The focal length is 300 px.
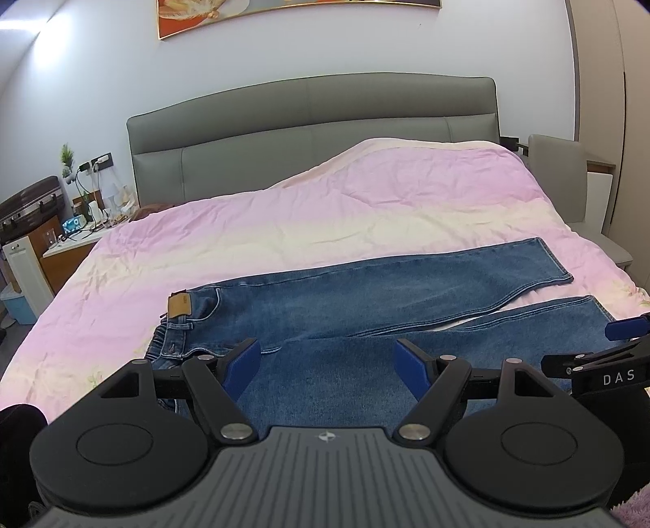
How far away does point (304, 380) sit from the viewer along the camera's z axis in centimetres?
41.9

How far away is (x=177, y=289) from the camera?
0.657 metres

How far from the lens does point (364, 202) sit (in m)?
0.961

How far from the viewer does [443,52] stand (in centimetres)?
114.9

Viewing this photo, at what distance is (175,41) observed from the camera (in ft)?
3.529

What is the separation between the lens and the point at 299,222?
88.9 cm

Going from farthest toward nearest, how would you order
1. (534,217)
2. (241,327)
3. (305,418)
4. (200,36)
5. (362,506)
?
(200,36) > (534,217) > (241,327) > (305,418) > (362,506)

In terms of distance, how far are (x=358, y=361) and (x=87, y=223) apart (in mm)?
1854

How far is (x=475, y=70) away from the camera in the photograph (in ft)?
3.890

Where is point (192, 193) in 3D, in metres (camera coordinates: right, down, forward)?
(-0.631, -0.375, 1.292)

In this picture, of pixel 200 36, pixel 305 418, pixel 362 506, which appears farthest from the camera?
pixel 200 36

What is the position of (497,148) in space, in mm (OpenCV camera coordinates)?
(753, -547, 1099)

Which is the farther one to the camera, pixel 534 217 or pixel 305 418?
pixel 534 217

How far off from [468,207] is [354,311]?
0.572 metres

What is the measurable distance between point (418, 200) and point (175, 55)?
1421mm

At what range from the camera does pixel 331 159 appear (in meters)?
1.247

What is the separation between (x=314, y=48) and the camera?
45.78 inches

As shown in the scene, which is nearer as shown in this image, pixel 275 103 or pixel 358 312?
pixel 358 312

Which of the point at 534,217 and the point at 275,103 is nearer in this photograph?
the point at 534,217

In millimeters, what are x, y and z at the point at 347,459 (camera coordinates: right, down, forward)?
(4, 38, 54)

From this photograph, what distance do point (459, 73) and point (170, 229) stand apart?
1.535m

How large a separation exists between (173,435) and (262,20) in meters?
1.655

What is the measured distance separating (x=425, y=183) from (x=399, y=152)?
212mm
